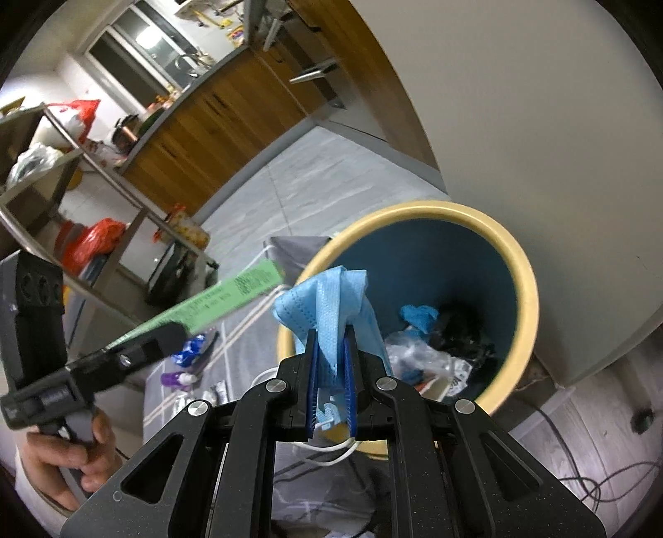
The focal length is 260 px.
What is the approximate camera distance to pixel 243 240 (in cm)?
112.0

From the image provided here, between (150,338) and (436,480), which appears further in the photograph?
(150,338)

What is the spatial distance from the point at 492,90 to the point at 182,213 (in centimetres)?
151.6

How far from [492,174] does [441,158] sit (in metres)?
0.086

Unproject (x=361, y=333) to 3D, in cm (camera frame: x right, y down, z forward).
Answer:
(1.5, 2.9, 12.2)

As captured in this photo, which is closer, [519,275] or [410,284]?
[519,275]

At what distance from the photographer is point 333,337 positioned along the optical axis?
107mm

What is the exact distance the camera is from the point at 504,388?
0.128 metres

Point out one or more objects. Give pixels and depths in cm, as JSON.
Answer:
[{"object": "bin", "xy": [526, 298], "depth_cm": 15.0}]

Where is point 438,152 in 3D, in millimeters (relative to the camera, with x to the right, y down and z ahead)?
(127, -144, 259)

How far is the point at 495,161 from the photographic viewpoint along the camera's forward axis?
0.174m

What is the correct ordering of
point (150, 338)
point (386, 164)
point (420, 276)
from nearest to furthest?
point (150, 338), point (420, 276), point (386, 164)

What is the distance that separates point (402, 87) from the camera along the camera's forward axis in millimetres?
370

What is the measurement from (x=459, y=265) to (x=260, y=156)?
1618 mm

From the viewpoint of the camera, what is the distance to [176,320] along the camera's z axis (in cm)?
12.6

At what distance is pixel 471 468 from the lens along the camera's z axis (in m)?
0.043

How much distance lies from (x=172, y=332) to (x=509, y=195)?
28.5 cm

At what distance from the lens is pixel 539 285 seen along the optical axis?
0.718ft
